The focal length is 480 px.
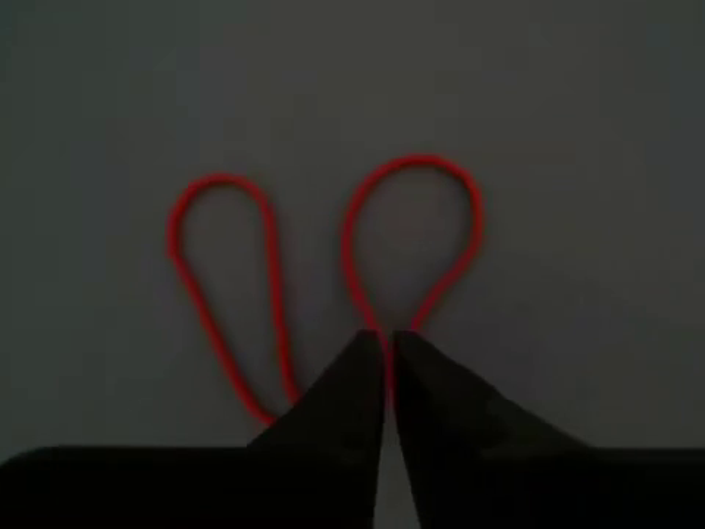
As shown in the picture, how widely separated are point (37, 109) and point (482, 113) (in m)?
0.117

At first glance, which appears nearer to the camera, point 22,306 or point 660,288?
point 660,288

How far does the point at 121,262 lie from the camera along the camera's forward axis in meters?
0.125

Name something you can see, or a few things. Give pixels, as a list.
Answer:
- red rubber band [278, 279]

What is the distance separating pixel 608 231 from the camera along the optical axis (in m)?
0.109

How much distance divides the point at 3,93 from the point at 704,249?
18.1 cm

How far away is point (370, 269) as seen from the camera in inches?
4.58

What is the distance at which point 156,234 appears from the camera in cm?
12.4

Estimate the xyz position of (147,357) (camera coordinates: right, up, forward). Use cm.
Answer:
(-5.4, -2.5, 12.4)

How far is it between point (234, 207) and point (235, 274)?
0.017m

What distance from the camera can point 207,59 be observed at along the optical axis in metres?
0.121

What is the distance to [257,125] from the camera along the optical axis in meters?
0.120

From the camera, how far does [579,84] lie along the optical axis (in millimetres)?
110

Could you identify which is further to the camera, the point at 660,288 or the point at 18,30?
the point at 18,30

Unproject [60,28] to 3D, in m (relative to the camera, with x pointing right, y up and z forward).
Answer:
(-0.079, 0.063, 0.127)

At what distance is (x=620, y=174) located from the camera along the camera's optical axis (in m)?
0.109
